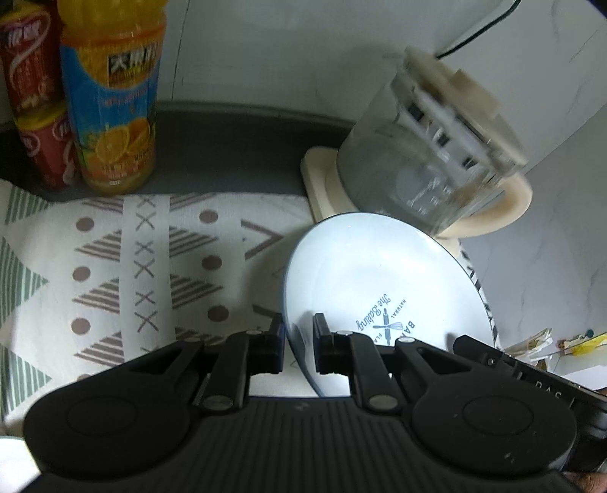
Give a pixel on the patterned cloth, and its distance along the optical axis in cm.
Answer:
(125, 266), 20.6 cm

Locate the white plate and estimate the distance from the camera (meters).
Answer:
(383, 288), 0.199 meters

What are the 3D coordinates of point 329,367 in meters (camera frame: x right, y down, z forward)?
(0.011, 0.046, 0.104)

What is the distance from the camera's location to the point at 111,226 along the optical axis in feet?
0.69

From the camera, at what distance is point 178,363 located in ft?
0.25

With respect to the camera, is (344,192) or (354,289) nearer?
(354,289)

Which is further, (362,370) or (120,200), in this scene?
(120,200)

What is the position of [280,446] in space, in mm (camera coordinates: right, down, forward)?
(-4, 38, 46)

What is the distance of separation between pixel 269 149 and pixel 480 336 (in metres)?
0.28

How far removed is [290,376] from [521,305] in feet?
2.97

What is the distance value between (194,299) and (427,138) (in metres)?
0.22

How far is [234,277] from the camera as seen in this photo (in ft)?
0.79

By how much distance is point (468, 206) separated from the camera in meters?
0.23

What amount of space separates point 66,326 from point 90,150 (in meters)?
0.14

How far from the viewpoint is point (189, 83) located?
0.23 m

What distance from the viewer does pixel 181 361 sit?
0.252 ft

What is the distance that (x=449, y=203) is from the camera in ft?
0.71

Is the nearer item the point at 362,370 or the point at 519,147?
the point at 362,370

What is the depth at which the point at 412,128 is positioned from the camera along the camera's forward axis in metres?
0.19
